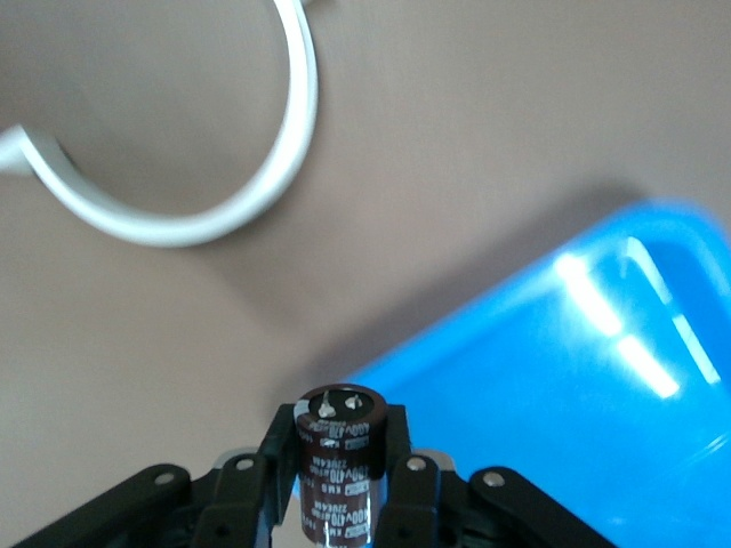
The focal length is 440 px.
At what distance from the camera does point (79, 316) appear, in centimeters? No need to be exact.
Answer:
approximately 28 cm
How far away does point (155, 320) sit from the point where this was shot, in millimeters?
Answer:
approximately 272 mm
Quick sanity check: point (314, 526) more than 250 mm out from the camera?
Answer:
no
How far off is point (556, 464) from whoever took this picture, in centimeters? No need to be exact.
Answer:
approximately 27 cm
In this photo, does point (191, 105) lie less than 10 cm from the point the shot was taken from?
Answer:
no
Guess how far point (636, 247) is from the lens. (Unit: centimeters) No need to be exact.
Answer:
approximately 23 cm
